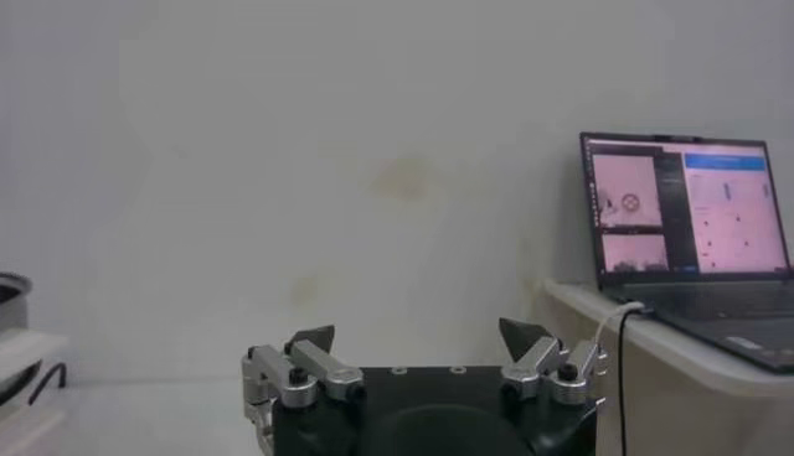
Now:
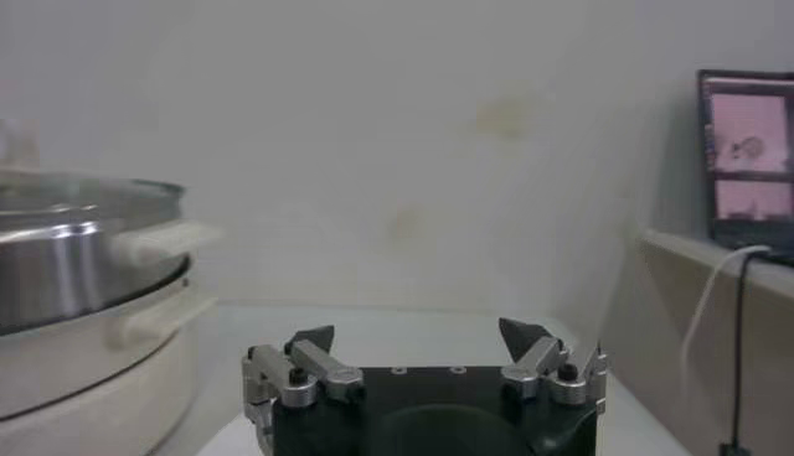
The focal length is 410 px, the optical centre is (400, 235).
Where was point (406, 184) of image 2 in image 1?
[309, 246]
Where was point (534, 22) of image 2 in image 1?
[428, 87]
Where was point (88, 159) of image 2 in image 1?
out of view
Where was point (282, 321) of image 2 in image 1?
[173, 403]
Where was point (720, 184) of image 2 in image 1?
[605, 238]
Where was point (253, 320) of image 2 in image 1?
[139, 404]
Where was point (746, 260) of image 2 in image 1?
[624, 317]
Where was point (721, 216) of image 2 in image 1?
[608, 268]
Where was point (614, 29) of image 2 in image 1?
[504, 94]
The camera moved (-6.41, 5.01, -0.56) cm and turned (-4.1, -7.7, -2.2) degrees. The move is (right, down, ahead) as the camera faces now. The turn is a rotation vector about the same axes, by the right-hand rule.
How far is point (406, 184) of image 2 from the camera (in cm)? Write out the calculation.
In image 1: (309, 246)
Lens distortion: small
Corrected for the turn = (309, 246) rotated by (4.1, 7.7, 2.2) degrees = (366, 214)
Disparity in x = 366 - 406 = -40 px
Pixels from centre = 366 - 400 = -34 px
Depth = (focal length × move right - pixels from centre × move ahead) / disparity = (410 × (-6.41) - (-34) × (-0.56)) / (-40) = (-2628.1 - 19.04) / (-40) = -2647.14 / (-40) = 66.2 cm
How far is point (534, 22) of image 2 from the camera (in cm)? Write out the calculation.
In image 1: (428, 87)
Lens distortion: small
Corrected for the turn = (428, 87) rotated by (4.1, 7.7, 2.2) degrees = (492, 52)
Disparity in x = 492 - 534 = -42 px
Pixels from centre = 492 - 400 = 92 px
Depth = (focal length × move right - pixels from centre × move ahead) / disparity = (410 × (-6.41) - 92 × (-0.56)) / (-42) = (-2628.1 - (-51.52)) / (-42) = -2576.58 / (-42) = 61.3 cm
